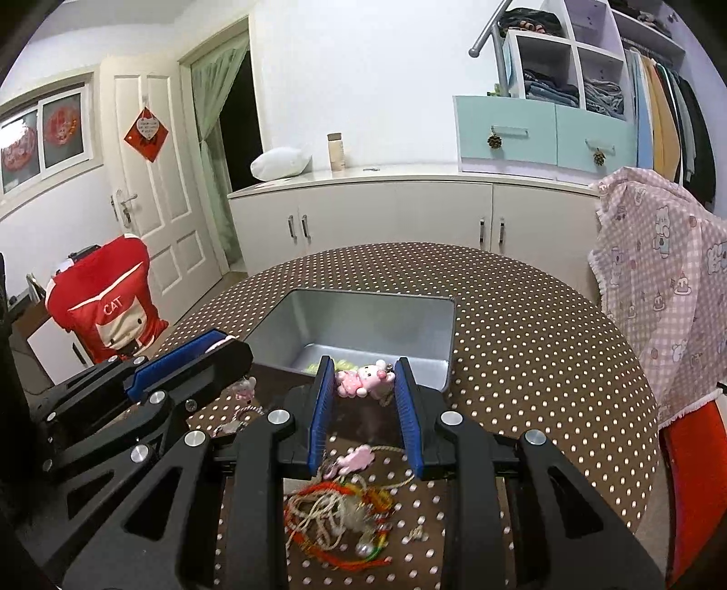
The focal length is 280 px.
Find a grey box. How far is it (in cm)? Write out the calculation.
Pixel: (364, 318)
Opposite edges: (261, 320), (453, 345)
Apparent size = sqrt((453 - 261)^2 + (345 - 320)^2) = 194 px
True size: about 15.6 cm
Distance from the camera = focal length * true size / apparent size = 280 * 15.6 / 194 = 22.5 cm
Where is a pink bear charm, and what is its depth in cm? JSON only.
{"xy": [366, 381], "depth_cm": 11.7}
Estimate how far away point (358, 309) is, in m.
0.233
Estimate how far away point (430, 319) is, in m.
0.216
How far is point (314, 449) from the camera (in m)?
0.068
